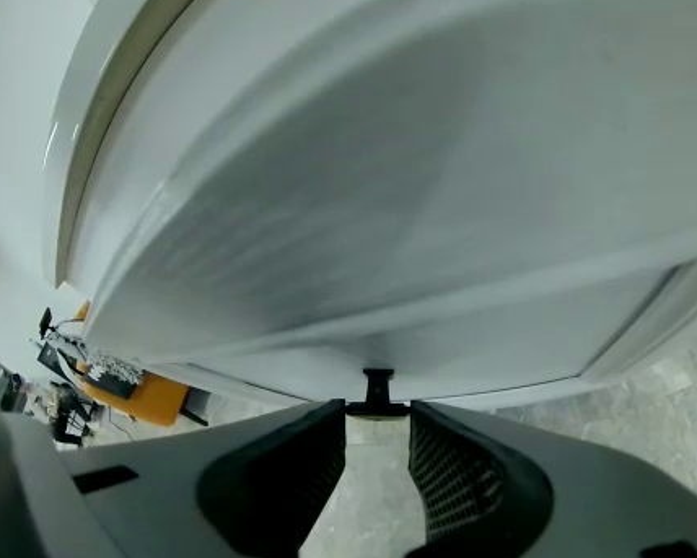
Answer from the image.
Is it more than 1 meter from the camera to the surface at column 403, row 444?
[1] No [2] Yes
1
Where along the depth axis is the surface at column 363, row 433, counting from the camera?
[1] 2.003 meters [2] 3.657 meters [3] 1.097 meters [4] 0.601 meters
4
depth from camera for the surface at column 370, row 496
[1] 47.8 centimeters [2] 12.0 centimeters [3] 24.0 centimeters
1
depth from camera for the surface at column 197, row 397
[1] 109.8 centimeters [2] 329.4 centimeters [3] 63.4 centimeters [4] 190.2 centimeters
1
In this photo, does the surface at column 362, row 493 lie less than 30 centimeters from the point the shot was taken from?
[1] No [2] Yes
1
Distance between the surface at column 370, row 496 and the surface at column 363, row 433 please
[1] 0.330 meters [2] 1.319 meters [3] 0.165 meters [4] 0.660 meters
3
